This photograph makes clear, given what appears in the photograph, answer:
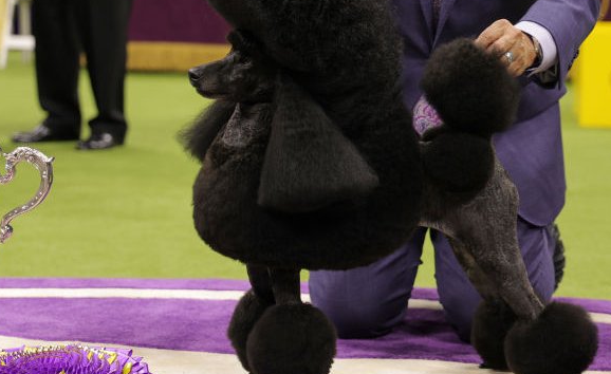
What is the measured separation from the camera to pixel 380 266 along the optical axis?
2748 millimetres

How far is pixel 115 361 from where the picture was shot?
2283mm

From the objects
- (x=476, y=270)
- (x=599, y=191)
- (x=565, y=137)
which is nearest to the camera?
(x=476, y=270)

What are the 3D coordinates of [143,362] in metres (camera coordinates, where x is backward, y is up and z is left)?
(-2.32, -0.30, 0.27)

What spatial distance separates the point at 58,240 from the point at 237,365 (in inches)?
53.4

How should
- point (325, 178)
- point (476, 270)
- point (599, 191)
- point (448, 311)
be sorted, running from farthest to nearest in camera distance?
1. point (599, 191)
2. point (448, 311)
3. point (476, 270)
4. point (325, 178)

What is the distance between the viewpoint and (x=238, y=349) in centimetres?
233

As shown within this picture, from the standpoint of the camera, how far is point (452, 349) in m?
2.64

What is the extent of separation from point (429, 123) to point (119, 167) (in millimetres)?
2593

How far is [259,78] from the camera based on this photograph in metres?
2.05

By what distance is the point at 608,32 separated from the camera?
6192mm

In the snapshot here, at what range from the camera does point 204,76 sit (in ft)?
6.66

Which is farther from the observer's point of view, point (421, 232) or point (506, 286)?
point (421, 232)

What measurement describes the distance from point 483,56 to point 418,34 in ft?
1.78

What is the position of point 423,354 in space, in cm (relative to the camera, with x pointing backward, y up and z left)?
(-259, -31, -22)

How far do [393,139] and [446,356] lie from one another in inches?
25.6

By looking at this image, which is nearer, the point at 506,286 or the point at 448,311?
the point at 506,286

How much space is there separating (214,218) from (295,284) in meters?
0.21

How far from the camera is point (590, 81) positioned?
20.6 feet

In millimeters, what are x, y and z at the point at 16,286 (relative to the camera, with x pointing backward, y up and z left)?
(-2972, -218, 629)

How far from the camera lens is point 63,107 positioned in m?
5.52

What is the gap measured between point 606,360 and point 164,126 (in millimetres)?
3869

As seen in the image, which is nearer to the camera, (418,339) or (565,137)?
(418,339)
